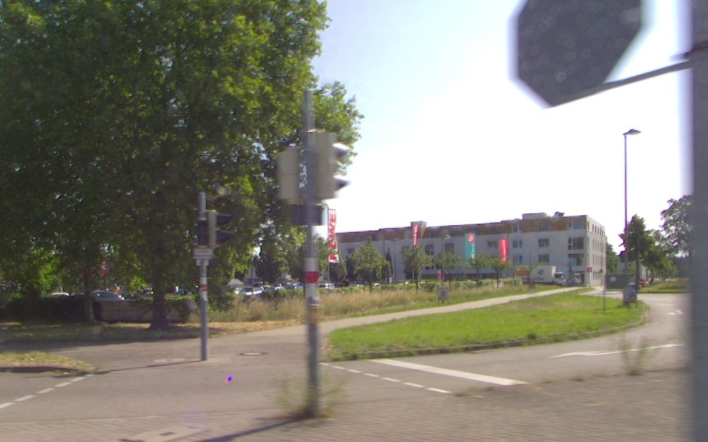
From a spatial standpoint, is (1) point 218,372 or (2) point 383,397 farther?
(1) point 218,372

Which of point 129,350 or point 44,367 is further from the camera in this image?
point 129,350

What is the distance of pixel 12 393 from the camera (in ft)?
28.8

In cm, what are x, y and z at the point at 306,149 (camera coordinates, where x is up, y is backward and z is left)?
(78, -714, 57)

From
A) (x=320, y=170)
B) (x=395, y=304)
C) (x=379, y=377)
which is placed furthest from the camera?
(x=395, y=304)

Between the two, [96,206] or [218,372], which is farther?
[96,206]

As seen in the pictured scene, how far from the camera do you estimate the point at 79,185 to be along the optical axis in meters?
21.2

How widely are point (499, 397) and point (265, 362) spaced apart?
6.37m

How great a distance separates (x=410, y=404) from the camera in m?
7.96

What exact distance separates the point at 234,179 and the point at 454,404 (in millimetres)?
14495

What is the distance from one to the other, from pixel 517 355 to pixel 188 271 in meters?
11.8

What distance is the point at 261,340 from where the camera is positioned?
57.9 feet

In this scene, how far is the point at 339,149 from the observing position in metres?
7.46

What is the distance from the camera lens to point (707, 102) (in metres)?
3.09

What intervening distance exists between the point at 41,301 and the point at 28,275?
72.4 inches

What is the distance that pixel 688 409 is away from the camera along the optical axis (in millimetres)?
7276

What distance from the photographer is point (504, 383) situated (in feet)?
32.7

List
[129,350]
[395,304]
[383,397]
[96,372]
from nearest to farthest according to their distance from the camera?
[383,397] → [96,372] → [129,350] → [395,304]

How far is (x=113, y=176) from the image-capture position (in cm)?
1999

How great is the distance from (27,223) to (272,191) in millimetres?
8841

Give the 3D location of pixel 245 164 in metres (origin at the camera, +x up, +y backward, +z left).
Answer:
(1.94, -22.42, 3.97)

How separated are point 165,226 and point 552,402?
15.3m

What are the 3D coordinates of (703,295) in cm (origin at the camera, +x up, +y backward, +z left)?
(-34, -303, -160)
